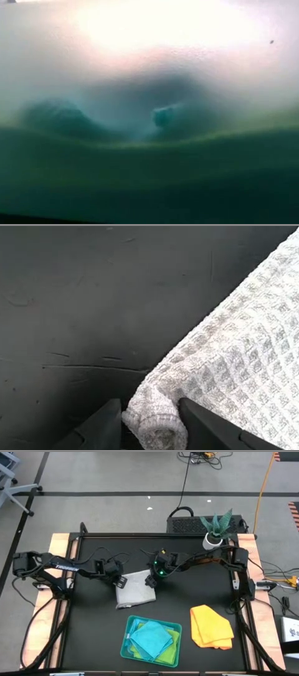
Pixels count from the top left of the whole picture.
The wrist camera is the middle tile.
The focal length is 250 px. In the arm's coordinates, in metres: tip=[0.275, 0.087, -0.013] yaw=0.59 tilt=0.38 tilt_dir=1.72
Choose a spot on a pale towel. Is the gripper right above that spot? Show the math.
Pale towel: pixel (281, 342)
Where the gripper would land: (151, 411)
Gap right in the image ≈ 0.057 m
Gap up in the image ≈ 0.029 m
Image right, in the arm's axes = (cos(yaw), sin(yaw)) = (cos(0.59), sin(0.59)) = (0.831, 0.556)
Image up, in the arm's axes = (-sin(yaw), cos(yaw)) = (-0.556, 0.831)
Move = gap right × image right + gap up × image up = 0.057 × (0.831, 0.556) + 0.029 × (-0.556, 0.831) = (0.031, 0.056) m
New position = tip + move = (0.275, 0.087) + (0.031, 0.056) = (0.306, 0.143) m
Distance to move = √(0.031² + 0.056²) = 0.064 m
Lined up (within 0.02 m)? 0.064 ≥ 0.02, so no
